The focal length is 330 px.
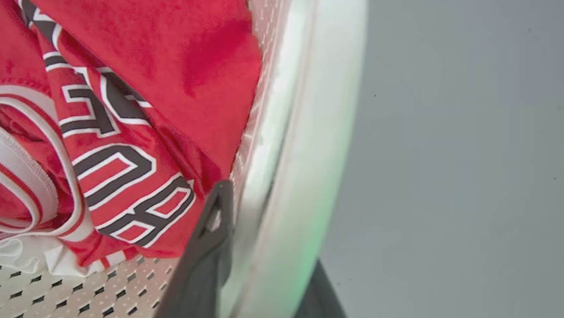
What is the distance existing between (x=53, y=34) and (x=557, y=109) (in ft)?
1.784

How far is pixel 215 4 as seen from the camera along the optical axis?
0.179 m

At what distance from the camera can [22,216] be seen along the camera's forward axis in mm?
161

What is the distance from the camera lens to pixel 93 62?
15.2 centimetres

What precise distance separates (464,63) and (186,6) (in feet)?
1.241

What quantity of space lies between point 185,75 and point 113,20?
0.043m

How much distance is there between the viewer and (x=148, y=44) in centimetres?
15.9

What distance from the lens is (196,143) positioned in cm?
16.0

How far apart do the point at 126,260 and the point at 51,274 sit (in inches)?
1.68

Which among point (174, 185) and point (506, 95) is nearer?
point (174, 185)

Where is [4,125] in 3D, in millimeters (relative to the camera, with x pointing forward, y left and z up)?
(155, 148, 19)

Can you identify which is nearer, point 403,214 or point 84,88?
point 84,88

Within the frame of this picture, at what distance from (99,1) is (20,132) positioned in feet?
0.265

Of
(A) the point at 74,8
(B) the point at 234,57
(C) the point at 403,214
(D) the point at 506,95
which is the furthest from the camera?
(D) the point at 506,95

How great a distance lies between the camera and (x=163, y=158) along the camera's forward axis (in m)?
0.159

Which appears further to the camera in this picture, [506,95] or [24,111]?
[506,95]

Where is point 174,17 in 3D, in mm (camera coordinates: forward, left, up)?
(168, 57, 75)

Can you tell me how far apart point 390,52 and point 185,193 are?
338mm

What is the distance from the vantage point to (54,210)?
16.5 centimetres

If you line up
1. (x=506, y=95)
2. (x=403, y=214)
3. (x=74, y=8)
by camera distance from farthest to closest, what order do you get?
(x=506, y=95), (x=403, y=214), (x=74, y=8)

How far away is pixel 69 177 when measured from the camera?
0.506ft

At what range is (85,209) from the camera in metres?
0.165

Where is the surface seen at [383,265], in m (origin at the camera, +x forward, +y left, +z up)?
(0.339, -0.102, -0.108)
